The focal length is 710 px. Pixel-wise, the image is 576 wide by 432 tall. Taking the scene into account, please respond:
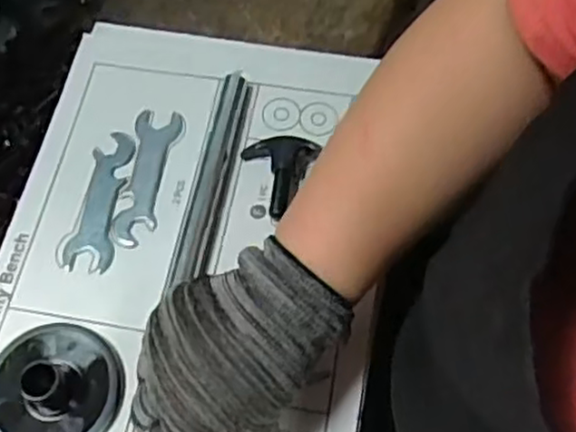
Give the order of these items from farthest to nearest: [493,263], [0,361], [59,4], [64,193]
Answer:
[59,4] → [64,193] → [0,361] → [493,263]

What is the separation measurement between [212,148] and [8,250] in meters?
0.14

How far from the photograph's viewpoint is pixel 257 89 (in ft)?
1.53

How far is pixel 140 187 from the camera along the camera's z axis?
0.44m

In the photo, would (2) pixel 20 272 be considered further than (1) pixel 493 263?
Yes

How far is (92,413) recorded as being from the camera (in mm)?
379

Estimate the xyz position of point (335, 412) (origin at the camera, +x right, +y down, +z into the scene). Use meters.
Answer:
(0.025, 0.104, 0.377)

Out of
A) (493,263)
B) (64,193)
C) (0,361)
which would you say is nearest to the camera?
(493,263)

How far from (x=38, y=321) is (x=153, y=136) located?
0.14 metres

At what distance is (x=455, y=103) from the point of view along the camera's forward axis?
32.7cm

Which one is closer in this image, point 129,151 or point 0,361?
point 0,361

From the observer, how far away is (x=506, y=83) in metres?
0.32

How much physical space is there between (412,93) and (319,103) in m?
0.13

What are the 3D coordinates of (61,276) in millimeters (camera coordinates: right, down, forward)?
(-135, 36, 419)

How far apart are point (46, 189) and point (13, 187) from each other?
0.086 ft

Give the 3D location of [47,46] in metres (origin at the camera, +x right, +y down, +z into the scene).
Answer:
(-0.172, -0.121, 0.505)

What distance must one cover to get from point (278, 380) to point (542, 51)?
18.7cm

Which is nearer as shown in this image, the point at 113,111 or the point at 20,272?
the point at 20,272

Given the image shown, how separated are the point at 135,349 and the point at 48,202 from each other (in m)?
0.12

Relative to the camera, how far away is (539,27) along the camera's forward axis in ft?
1.02

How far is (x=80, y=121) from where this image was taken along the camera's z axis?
460mm

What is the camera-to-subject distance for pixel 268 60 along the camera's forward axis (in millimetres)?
479

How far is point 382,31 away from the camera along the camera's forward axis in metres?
0.51
